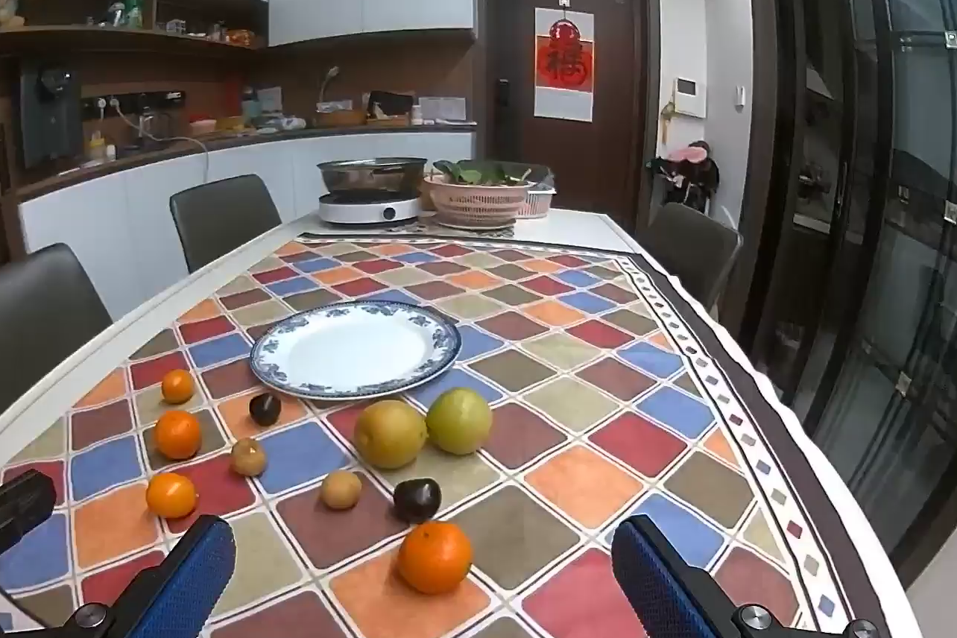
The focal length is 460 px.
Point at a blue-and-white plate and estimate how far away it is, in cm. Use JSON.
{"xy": [348, 350], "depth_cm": 48.2}
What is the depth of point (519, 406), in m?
0.40
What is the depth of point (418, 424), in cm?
31.5
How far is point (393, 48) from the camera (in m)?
1.93
